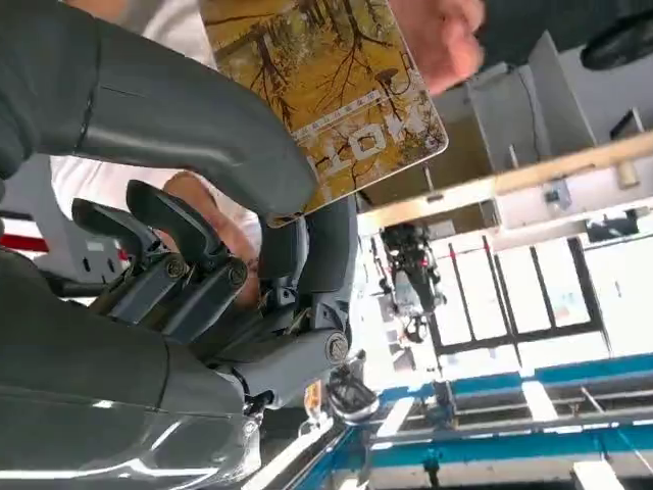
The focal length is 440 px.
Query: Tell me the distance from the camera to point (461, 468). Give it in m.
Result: 3.88 m.
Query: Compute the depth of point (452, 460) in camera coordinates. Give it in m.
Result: 3.95 m.
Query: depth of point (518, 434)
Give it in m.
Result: 3.69 m.
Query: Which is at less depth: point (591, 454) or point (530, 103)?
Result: Point (530, 103).
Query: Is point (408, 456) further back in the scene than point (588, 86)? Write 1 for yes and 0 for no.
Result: 1
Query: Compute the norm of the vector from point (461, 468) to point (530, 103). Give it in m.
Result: 3.05 m.
